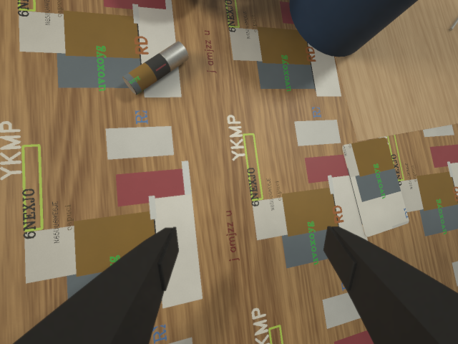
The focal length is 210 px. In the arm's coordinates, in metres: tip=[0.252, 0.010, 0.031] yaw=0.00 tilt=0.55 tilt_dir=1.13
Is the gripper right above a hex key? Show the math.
Hex key: at (454, 24)
Going straight down, the gripper lands at: (228, 227)
Error right in the image ≈ 0.280 m
Error up in the image ≈ 0.228 m
Image right, in the arm's axes = (cos(yaw), sin(yaw)) = (cos(0.00), sin(0.00)) = (1.000, 0.000)
Image up, in the arm's axes = (-sin(yaw), cos(yaw)) = (0.000, 1.000)
Move = error right * image right + error up * image up = 0.280 * (1.000, 0.000) + 0.228 * (0.000, 1.000) = (0.280, 0.228) m
Goal = tip + move = (0.252, 0.010) + (0.280, 0.228) = (0.532, 0.238) m
Distance to move = sqrt(0.280^2 + 0.228^2) = 0.361 m
Lined up (within 0.02 m)? 0.361 >= 0.02, so no
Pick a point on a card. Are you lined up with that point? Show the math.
Card: at (375, 185)
Going straight down, the gripper lands at: (228, 227)
Error right in the image ≈ 0.142 m
Error up in the image ≈ 0.033 m
Image right, in the arm's axes = (cos(yaw), sin(yaw)) = (cos(0.00), sin(0.00)) = (1.000, 0.000)
Image up, in the arm's axes = (-sin(yaw), cos(yaw)) = (0.000, 1.000)
Move = error right * image right + error up * image up = 0.142 * (1.000, 0.000) + 0.033 * (0.000, 1.000) = (0.142, 0.033) m
Goal = tip + move = (0.252, 0.010) + (0.142, 0.033) = (0.394, 0.043) m
Distance to move = sqrt(0.142^2 + 0.033^2) = 0.146 m
Lined up (within 0.02 m)? 0.146 >= 0.02, so no
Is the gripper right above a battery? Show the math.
Battery: at (156, 67)
Going straight down, the gripper lands at: (228, 227)
Error right in the image ≈ -0.056 m
Error up in the image ≈ 0.115 m
Image right, in the arm's axes = (cos(yaw), sin(yaw)) = (cos(0.00), sin(0.00)) = (1.000, 0.000)
Image up, in the arm's axes = (-sin(yaw), cos(yaw)) = (0.000, 1.000)
Move = error right * image right + error up * image up = -0.056 * (1.000, 0.000) + 0.115 * (0.000, 1.000) = (-0.056, 0.115) m
Goal = tip + move = (0.252, 0.010) + (-0.056, 0.115) = (0.196, 0.125) m
Distance to move = sqrt((-0.056)^2 + 0.115^2) = 0.128 m
Lined up (within 0.02 m)? 0.128 >= 0.02, so no
